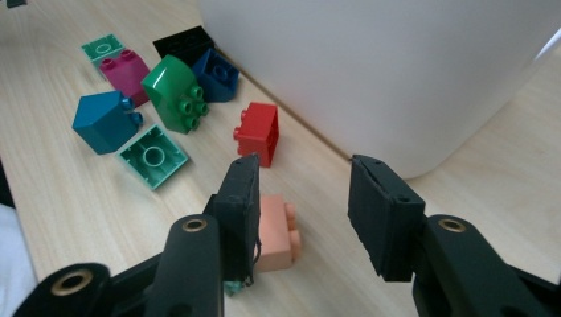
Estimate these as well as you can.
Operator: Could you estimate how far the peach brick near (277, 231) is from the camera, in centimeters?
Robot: 14.2 cm.
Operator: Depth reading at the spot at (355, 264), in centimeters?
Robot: 16.2 cm.
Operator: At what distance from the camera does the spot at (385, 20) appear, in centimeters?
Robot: 11.8 cm.
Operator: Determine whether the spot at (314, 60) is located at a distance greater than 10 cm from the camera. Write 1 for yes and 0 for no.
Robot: 1
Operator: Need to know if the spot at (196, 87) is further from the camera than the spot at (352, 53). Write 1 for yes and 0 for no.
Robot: 1
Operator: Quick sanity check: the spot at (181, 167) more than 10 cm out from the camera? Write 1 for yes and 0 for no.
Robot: 1
